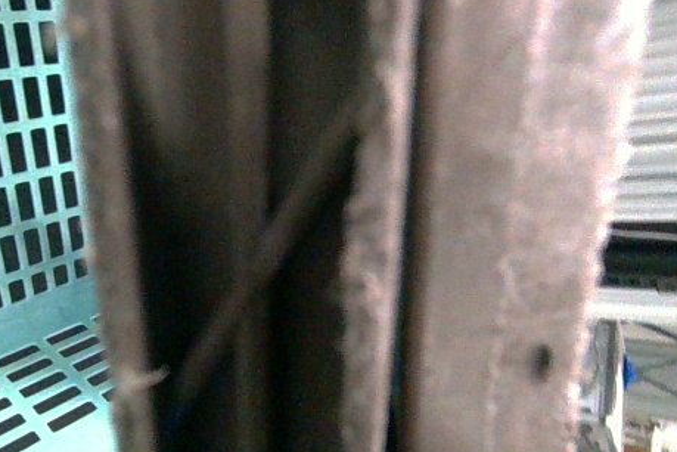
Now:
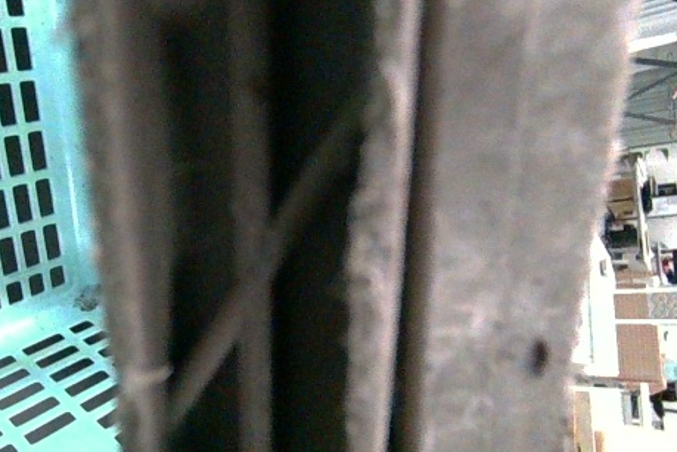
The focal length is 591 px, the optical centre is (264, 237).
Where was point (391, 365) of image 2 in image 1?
moved
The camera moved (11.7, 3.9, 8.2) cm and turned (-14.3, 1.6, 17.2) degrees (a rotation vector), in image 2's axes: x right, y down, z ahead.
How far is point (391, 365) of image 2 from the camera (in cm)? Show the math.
Match in image 1: it moved, so can't triangulate
Depth by eye ≈ 5.1 cm
